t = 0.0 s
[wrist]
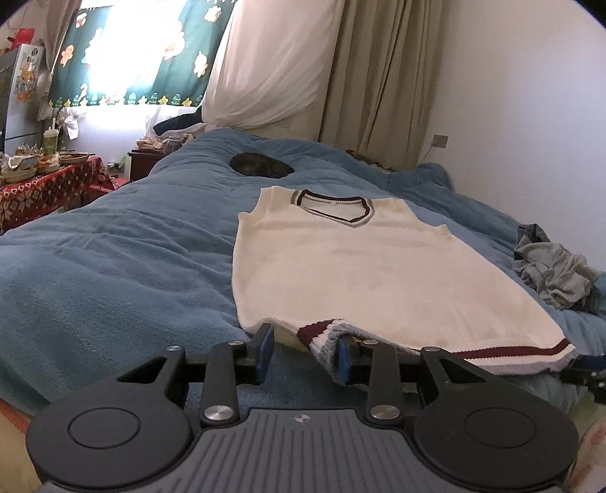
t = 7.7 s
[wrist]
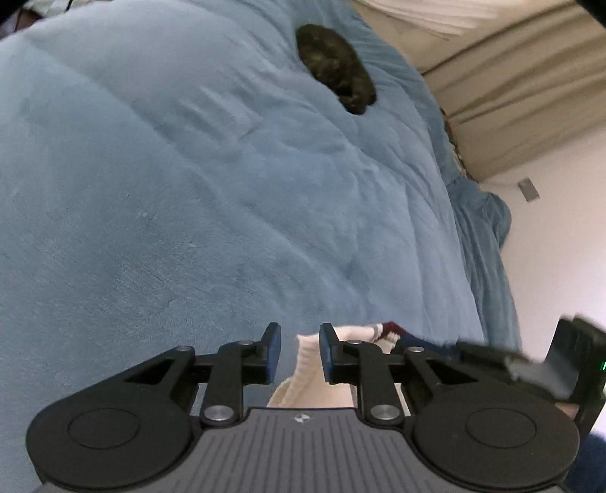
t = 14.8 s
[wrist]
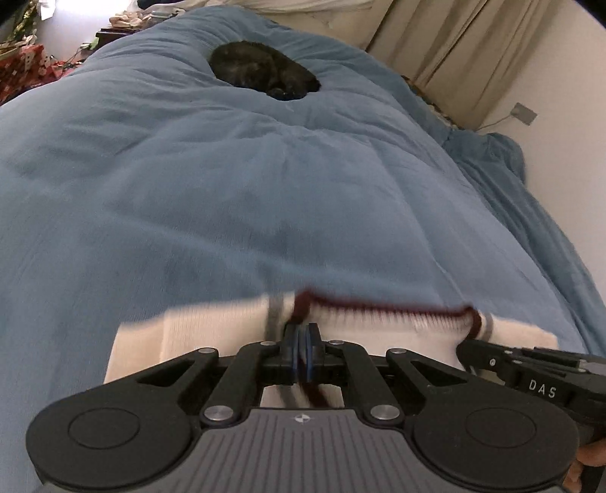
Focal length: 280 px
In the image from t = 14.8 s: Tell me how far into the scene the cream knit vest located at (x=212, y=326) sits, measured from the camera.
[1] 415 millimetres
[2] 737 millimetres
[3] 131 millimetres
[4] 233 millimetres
[3] 131 millimetres
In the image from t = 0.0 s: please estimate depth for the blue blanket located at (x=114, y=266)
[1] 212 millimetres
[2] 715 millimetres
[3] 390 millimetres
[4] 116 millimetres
[1] 212 millimetres
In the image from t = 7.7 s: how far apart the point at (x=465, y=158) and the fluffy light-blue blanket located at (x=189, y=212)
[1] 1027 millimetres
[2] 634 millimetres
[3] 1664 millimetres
[3] 1664 millimetres
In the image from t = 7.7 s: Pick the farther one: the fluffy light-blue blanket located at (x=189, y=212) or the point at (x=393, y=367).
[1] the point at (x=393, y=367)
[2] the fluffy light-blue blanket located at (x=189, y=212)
[2] the fluffy light-blue blanket located at (x=189, y=212)
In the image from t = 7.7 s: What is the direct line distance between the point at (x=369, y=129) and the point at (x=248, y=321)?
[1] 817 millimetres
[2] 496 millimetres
[2] 496 millimetres
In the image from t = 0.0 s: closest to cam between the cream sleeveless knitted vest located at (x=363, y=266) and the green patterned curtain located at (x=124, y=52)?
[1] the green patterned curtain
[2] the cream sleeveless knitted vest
[2] the cream sleeveless knitted vest
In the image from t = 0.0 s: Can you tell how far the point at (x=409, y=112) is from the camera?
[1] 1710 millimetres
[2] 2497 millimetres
[1] 1710 millimetres
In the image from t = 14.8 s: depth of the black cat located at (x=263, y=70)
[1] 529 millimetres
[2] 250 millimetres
[1] 529 millimetres
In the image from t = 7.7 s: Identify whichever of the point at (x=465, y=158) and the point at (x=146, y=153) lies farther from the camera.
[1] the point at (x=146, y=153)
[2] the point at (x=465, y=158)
[2] the point at (x=465, y=158)
